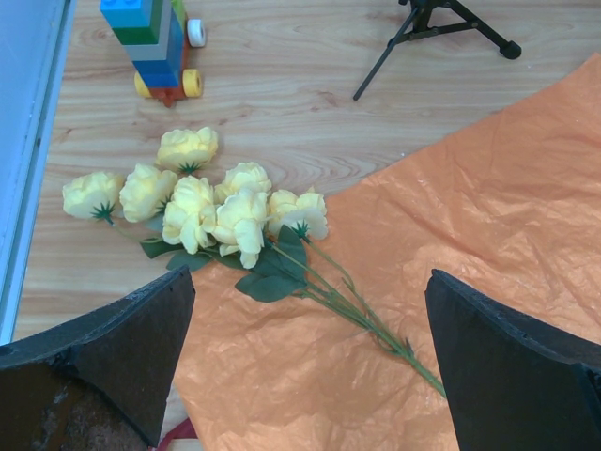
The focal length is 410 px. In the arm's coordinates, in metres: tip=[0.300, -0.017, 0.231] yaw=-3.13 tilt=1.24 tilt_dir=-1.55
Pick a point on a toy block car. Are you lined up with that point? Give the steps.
Toy block car: pixel (155, 30)
Going straight down, the gripper lands at: (314, 334)
Gap right in the image ~ -0.135 m
Gap up in the image ~ 0.236 m
Image right, in the arm's axes = (cos(yaw), sin(yaw)) = (cos(-3.13), sin(-3.13)) = (-1.000, -0.012)
Image up, in the arm's axes = (-sin(yaw), cos(yaw)) = (0.012, -1.000)
Move = gap right * image right + gap up * image up = -0.135 * (-1.000, -0.012) + 0.236 * (0.012, -1.000) = (0.138, -0.234) m
Goal = tip + move = (0.300, -0.017) + (0.138, -0.234) = (0.438, -0.251) m
Length of the move = sqrt(0.138**2 + (-0.234)**2) = 0.272 m
Lined up (within 0.02 m)? 0.272 >= 0.02, so no
